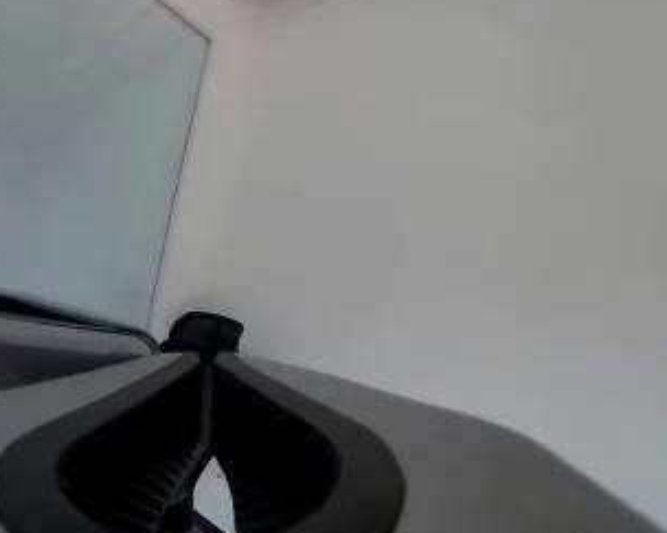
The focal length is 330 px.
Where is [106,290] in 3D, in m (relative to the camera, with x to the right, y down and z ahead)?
(-0.865, 0.134, 1.110)

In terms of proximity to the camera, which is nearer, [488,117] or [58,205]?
[58,205]

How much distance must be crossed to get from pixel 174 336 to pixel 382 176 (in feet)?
3.443

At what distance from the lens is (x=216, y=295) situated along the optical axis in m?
1.565

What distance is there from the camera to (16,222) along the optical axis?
0.753m

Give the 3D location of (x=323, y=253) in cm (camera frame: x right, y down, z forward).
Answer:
(-3.7, -5.1, 136.2)

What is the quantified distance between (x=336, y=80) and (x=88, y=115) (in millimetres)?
1124

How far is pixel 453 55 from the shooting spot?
1.213m

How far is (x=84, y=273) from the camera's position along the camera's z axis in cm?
101.6

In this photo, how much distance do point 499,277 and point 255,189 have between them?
3.538 ft

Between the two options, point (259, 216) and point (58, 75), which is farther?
point (259, 216)

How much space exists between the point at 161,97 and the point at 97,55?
346 mm

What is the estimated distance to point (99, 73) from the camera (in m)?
0.911

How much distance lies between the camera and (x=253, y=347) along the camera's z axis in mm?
1430

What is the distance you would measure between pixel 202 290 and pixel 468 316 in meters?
1.147

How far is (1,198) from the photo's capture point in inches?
27.16

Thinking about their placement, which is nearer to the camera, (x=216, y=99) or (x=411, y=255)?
(x=411, y=255)

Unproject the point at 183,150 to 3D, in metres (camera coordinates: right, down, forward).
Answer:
(-0.667, -0.528, 1.345)

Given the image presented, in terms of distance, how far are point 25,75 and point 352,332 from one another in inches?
59.22

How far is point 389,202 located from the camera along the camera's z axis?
127.6 centimetres

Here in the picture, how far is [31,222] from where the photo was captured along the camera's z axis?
2.629 feet
